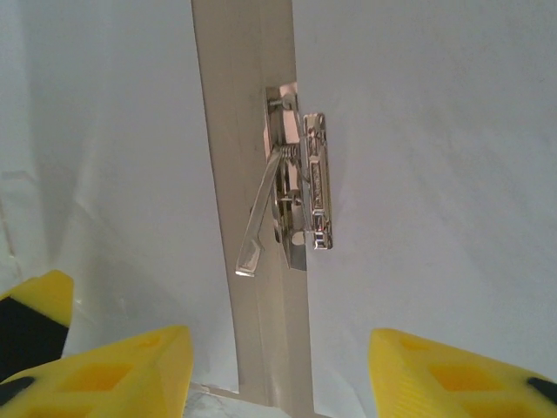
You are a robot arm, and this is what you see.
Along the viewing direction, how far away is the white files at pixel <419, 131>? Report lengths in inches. About 6.1 in
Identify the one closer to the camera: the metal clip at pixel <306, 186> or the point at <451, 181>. The point at <451, 181>
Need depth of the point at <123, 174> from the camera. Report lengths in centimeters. About 23.0 cm
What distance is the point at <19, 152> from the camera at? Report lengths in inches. About 10.4 in
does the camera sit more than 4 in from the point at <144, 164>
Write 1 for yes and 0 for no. 1
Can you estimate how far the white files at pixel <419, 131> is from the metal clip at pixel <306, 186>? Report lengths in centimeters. About 6.0 cm
